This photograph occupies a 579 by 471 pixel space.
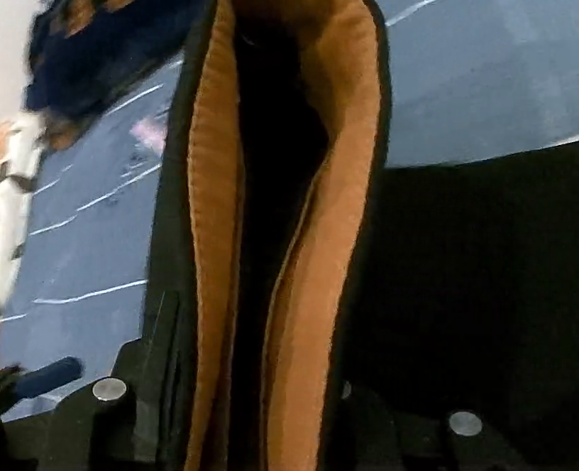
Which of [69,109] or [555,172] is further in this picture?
[69,109]

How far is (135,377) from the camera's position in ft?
0.279

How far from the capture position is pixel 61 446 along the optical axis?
61 millimetres

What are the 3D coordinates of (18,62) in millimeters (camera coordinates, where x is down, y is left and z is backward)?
(-341, 536, -696)

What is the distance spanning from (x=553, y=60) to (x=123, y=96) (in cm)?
51.0

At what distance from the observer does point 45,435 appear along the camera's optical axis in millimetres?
68

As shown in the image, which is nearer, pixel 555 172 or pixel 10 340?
pixel 555 172

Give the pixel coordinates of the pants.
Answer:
(277, 207)

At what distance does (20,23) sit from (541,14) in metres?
0.791

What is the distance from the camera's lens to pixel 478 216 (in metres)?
0.185

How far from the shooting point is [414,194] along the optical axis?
21.0cm

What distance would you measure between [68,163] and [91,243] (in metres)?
0.221

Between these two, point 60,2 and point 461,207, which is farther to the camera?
point 60,2

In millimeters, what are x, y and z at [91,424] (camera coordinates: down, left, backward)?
(36, 34, -69)

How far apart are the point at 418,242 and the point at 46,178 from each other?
2.335ft

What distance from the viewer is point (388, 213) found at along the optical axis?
0.711 ft

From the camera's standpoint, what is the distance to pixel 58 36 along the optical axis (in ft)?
1.629

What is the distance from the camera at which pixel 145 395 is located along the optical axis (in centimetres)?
7.7
